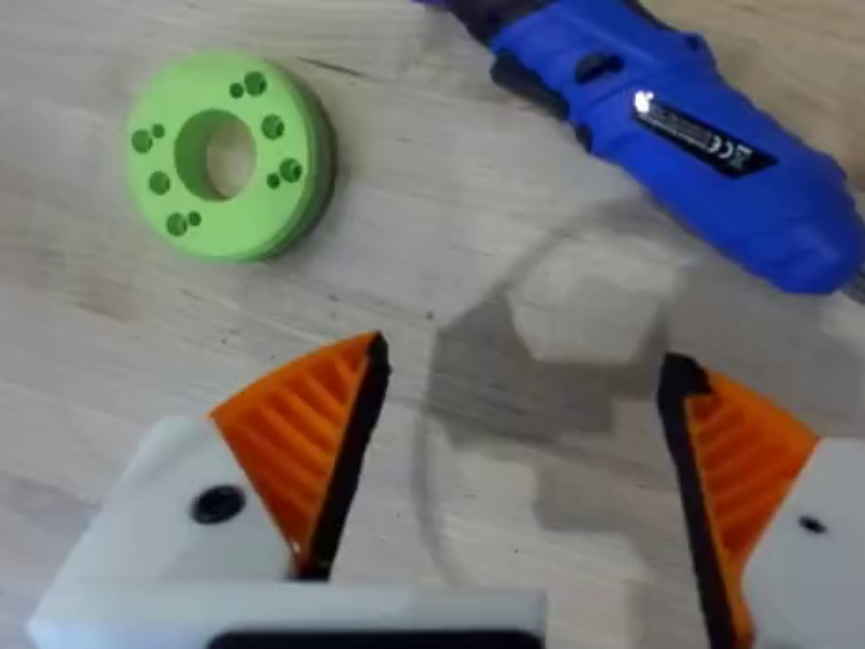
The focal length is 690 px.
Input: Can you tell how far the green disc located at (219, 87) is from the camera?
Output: approx. 11.2 inches
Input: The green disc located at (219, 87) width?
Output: approx. 3.5 inches
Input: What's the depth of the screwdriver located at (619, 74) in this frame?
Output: approx. 9.4 inches
